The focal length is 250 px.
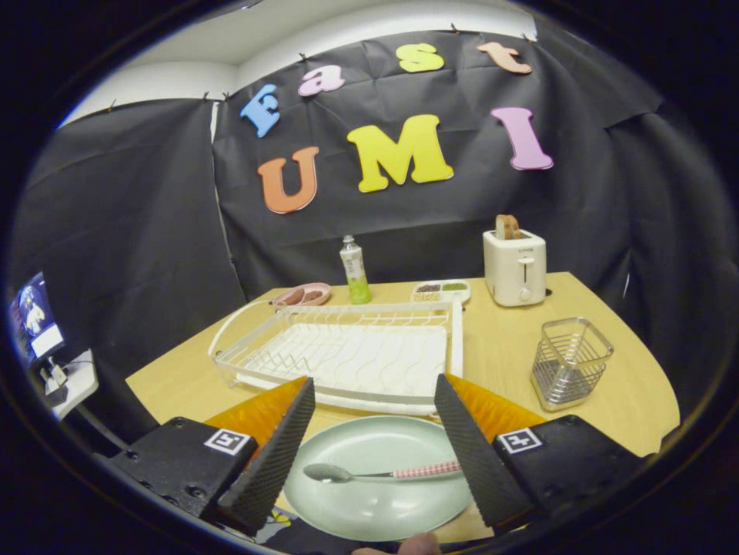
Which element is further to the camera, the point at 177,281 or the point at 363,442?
the point at 177,281

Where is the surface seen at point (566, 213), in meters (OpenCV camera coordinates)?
(0.649, -0.252, 0.596)

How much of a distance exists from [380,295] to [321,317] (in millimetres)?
208

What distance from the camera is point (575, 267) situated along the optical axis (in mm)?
641

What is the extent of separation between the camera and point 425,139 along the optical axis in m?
0.693

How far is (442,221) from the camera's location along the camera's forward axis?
0.773 meters

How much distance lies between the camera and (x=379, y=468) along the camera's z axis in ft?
0.605

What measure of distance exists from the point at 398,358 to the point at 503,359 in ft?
0.604

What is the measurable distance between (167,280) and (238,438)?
3.517 ft

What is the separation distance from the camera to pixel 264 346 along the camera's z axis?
491mm

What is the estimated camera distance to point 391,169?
0.769 m

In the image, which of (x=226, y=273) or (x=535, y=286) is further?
(x=226, y=273)

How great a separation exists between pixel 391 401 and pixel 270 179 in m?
1.042

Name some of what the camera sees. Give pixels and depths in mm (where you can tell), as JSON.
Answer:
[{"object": "wooden table", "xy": [494, 347], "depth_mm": 389}, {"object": "pink dish", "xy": [303, 294], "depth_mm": 866}, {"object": "small divided tray", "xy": [442, 290], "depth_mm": 698}, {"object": "white dish rack", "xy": [348, 354], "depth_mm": 445}, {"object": "green bottle", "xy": [354, 271], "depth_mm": 679}, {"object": "pale green plate", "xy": [379, 478]}]

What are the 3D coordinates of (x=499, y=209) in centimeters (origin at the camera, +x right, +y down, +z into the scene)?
(41.6, -25.4, 68.9)

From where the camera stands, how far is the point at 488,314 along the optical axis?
1.691ft

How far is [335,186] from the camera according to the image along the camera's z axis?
2.807 feet

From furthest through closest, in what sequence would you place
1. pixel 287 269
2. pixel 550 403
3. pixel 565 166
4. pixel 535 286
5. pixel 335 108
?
pixel 287 269, pixel 335 108, pixel 565 166, pixel 535 286, pixel 550 403
